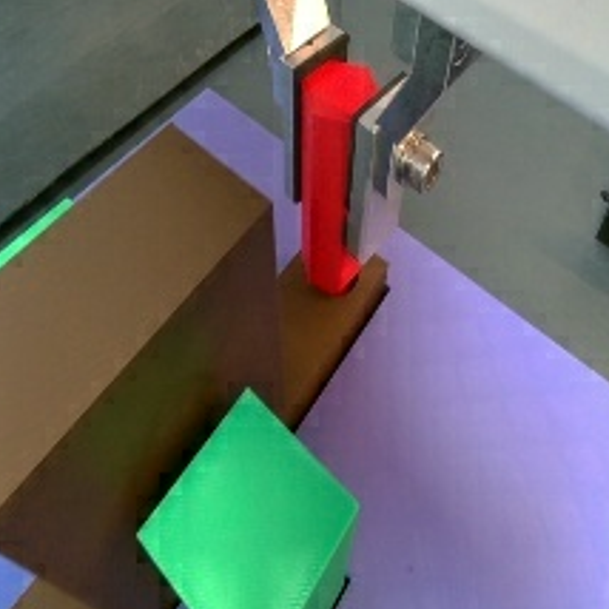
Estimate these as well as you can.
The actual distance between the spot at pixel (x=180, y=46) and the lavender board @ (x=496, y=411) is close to 11.1 in.
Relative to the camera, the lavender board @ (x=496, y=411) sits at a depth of 6.0 in.
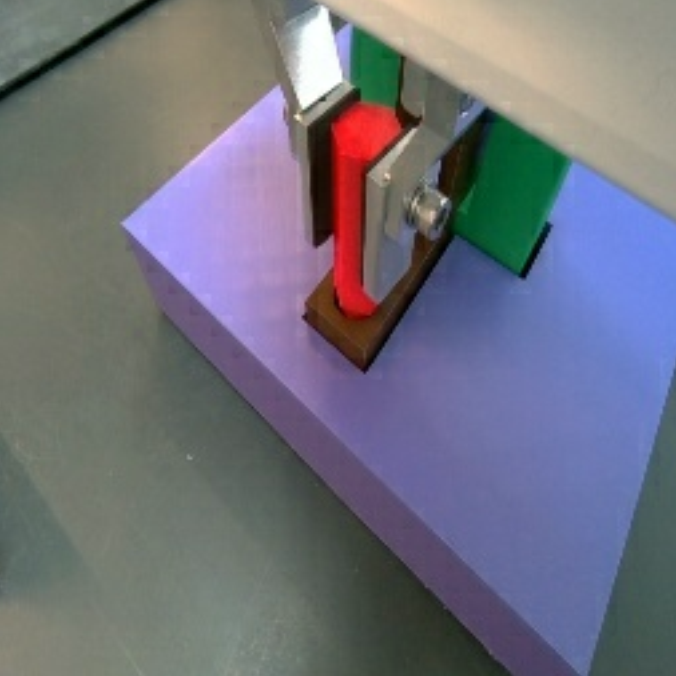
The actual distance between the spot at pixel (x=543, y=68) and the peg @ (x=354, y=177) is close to 2.8 in.
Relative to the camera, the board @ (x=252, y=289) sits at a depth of 7.3 in.
